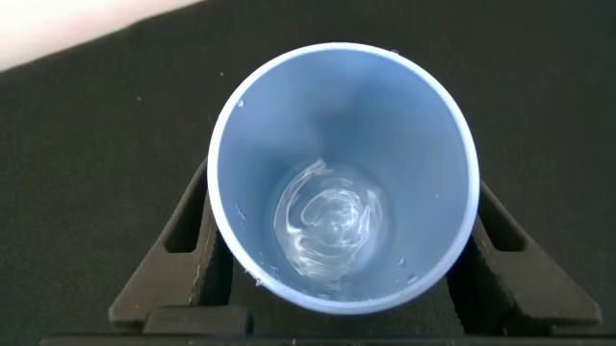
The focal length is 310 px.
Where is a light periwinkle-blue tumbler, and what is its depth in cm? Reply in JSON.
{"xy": [342, 125], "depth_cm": 11.4}
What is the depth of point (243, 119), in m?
0.09
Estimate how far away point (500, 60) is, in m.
0.23
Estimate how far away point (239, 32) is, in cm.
24.5
